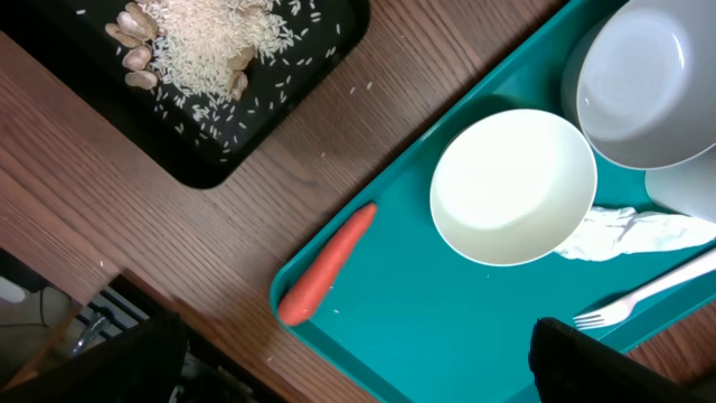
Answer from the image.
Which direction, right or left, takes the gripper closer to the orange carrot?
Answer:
left
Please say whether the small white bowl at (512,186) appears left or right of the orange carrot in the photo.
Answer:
right
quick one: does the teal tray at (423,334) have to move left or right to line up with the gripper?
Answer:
left
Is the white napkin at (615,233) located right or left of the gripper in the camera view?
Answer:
right
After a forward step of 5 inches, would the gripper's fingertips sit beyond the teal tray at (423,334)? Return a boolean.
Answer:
false
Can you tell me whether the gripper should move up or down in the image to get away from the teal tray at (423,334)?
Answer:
up
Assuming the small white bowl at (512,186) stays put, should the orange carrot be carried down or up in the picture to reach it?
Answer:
up
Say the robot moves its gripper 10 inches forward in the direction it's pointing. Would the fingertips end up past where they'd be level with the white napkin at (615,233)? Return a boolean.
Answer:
true
